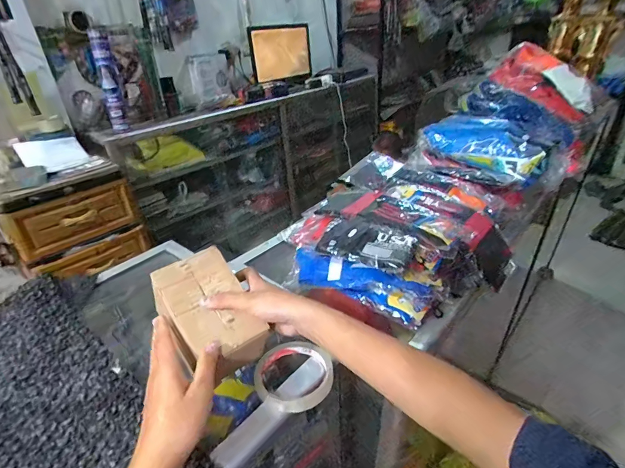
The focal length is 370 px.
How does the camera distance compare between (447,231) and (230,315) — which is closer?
(230,315)

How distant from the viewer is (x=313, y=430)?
38.50 inches

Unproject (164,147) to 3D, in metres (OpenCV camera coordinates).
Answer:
(-0.701, -0.407, 1.734)

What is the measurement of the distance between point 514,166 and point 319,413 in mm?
782

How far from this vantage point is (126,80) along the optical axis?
180.2 centimetres

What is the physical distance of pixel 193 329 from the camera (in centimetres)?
39.6

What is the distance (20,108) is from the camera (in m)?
1.456

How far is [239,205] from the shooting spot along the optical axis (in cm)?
214.2

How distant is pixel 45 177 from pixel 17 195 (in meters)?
0.140

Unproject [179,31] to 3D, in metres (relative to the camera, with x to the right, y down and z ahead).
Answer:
(-0.706, -1.074, 1.951)

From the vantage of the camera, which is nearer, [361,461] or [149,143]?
[361,461]

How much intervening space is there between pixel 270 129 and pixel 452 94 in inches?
48.41

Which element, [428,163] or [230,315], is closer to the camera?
[230,315]

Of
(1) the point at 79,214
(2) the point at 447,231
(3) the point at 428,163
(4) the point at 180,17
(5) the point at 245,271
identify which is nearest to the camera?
(5) the point at 245,271

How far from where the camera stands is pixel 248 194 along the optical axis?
216.7 cm

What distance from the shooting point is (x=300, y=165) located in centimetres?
230.9

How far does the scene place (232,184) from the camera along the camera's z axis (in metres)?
2.080

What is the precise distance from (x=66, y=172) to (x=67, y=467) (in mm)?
1326

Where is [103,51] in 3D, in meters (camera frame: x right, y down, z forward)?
(-0.825, -0.719, 1.447)

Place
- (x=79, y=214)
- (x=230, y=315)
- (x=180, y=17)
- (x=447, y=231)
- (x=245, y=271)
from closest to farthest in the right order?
(x=230, y=315)
(x=245, y=271)
(x=447, y=231)
(x=79, y=214)
(x=180, y=17)

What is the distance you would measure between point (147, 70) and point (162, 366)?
167.7 cm

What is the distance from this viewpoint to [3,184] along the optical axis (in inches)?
51.11

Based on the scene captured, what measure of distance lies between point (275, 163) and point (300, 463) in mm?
1653
